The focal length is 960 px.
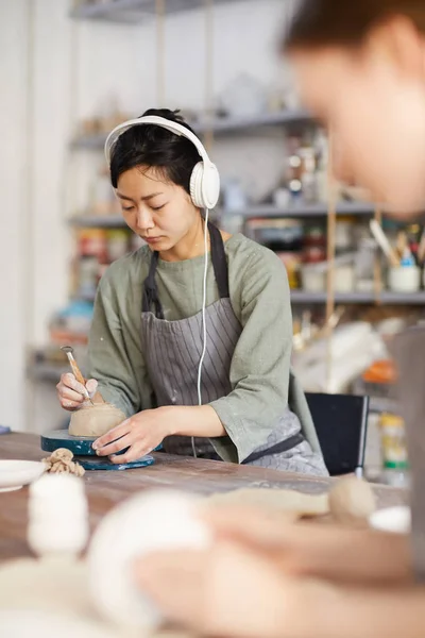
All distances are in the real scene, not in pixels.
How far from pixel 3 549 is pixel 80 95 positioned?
4.23 metres

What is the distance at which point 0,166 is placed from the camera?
5.05m

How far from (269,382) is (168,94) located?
336 centimetres

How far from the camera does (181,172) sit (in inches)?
87.1

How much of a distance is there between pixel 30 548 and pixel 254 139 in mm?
3761

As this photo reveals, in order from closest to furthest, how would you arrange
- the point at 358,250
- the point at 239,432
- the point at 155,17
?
the point at 239,432 → the point at 358,250 → the point at 155,17

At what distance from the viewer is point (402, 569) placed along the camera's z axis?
908mm

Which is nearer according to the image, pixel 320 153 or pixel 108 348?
pixel 108 348

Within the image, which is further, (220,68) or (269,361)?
(220,68)

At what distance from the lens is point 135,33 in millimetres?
5379

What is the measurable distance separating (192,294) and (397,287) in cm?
194

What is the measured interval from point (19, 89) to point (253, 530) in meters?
4.55

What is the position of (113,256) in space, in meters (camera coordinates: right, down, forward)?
(-0.53, -0.33, 5.09)

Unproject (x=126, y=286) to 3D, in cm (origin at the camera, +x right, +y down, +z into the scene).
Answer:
(-21, -8, 238)

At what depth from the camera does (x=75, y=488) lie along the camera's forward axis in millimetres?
1286

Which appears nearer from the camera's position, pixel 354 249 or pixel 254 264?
pixel 254 264

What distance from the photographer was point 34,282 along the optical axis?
520 cm

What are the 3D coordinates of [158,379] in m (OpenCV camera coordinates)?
(-0.13, 0.14, 2.30)

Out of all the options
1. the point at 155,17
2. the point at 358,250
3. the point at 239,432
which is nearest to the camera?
the point at 239,432

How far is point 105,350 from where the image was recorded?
2.39m

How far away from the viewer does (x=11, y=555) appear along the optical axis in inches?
50.8

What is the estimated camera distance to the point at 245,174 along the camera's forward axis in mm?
4852

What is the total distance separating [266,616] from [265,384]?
1353mm
